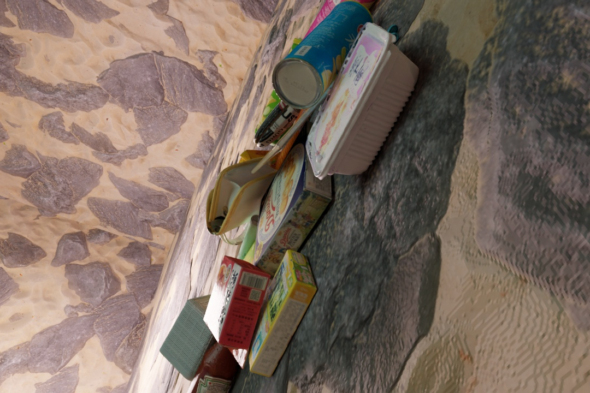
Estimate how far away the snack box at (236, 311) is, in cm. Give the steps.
Opposite edges: (224, 256), (241, 367)
True size ≈ 15.5 cm
Size in the image = √((241 − 224)² + (367 − 256)²) = 112 px
Focal length ≈ 500 px
Distance from the camera = focal length × true size / size in the image = 500 × 15.5 / 112 = 69.2 cm
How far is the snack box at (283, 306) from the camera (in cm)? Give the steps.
Opposite edges: (307, 259), (250, 371)
True size ≈ 16.2 cm
Size in the image = √((307 − 250)² + (371 − 259)²) = 126 px
Distance from the camera = focal length × true size / size in the image = 500 × 16.2 / 126 = 64.3 cm
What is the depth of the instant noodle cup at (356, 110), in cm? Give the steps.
Opposite edges: (395, 36), (319, 179)
True size ≈ 19.0 cm
Size in the image = √((395 − 319)² + (179 − 36)²) = 162 px
Distance from the camera = focal length × true size / size in the image = 500 × 19.0 / 162 = 58.6 cm
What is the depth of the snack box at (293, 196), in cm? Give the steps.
Opposite edges: (306, 134), (270, 274)
True size ≈ 22.0 cm
Size in the image = √((306 − 270)² + (274 − 134)²) = 145 px
Distance from the camera = focal length × true size / size in the image = 500 × 22.0 / 145 = 75.9 cm
